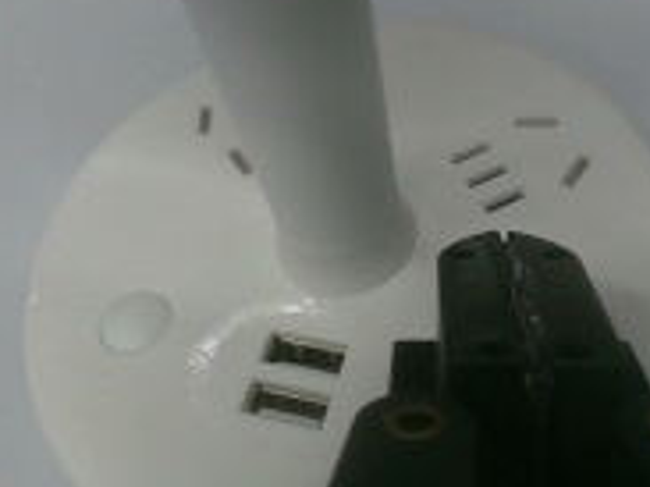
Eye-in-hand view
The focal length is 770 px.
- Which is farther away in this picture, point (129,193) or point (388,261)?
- point (129,193)
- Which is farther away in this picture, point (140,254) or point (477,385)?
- point (140,254)
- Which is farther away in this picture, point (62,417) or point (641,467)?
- point (62,417)
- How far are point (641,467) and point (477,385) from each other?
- approx. 0.018 m
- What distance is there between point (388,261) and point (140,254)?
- approx. 0.046 m
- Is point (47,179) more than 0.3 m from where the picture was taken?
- nope
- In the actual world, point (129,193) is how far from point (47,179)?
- approx. 0.057 m
